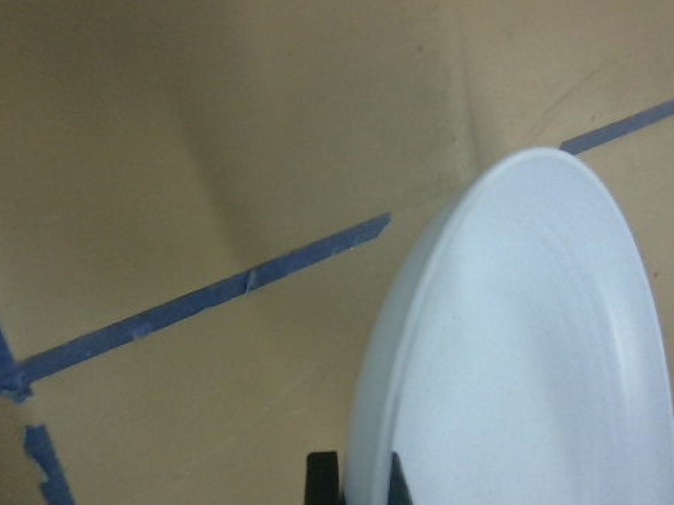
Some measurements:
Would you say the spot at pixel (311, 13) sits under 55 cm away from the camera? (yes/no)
yes

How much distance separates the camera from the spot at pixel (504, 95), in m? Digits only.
0.359

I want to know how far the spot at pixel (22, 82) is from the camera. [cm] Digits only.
23.2

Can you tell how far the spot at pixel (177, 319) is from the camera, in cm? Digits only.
27.8

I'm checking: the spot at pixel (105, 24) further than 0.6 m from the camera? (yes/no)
no

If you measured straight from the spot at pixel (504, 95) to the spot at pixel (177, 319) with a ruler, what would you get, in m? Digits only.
0.213

